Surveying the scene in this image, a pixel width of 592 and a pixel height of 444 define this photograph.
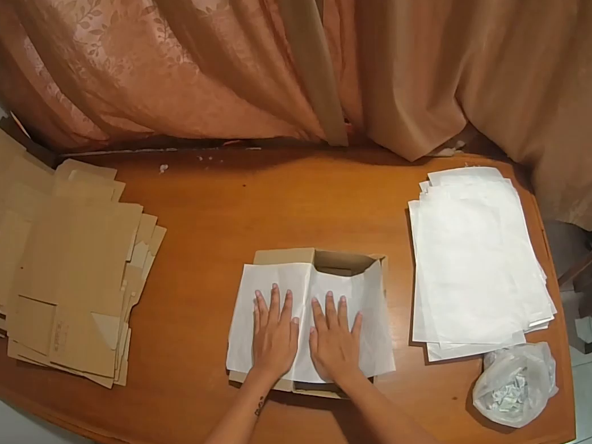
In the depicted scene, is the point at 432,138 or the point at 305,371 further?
the point at 432,138

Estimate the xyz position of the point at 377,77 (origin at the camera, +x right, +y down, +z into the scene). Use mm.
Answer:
(162, -295, 658)

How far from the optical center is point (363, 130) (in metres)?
0.899

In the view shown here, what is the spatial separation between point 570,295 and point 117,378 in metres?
1.890

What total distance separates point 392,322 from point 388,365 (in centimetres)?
17.7

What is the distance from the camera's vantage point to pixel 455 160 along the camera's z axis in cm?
88.3

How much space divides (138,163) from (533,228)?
108.7 cm

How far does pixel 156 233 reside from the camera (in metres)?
0.805

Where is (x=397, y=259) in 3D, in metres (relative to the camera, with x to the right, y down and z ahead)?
(0.224, 0.084, 0.749)

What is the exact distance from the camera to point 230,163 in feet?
2.958

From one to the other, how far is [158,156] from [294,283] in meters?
0.569

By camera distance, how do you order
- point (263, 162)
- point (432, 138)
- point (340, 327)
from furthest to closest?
1. point (263, 162)
2. point (432, 138)
3. point (340, 327)

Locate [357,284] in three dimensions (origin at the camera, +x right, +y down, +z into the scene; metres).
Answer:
(0.120, 0.124, 0.678)

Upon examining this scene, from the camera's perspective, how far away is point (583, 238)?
143.3 centimetres

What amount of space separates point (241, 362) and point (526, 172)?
2.869 feet

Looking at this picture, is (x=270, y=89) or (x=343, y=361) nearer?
(x=343, y=361)

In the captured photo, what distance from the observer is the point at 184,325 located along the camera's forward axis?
0.702 m

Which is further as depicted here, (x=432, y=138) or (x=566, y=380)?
(x=432, y=138)

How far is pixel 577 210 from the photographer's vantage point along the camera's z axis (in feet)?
2.719

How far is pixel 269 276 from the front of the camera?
2.207 ft

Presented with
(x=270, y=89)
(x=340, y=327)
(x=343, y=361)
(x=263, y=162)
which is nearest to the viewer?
(x=343, y=361)

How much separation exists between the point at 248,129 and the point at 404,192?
429 mm

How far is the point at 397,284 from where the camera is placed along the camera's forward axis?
28.54 inches
